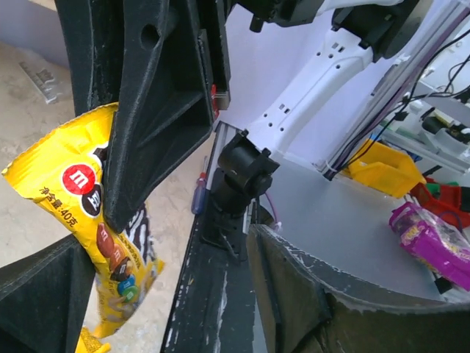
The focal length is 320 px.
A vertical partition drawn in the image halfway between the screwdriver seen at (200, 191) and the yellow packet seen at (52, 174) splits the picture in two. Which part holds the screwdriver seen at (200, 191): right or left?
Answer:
right
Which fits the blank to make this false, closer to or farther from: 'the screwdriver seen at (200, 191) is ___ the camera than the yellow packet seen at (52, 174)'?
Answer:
closer to
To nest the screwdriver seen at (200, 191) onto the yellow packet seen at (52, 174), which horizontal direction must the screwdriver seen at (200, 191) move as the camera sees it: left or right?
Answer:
left
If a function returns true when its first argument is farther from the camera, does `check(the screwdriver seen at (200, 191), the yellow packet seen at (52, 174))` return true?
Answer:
yes
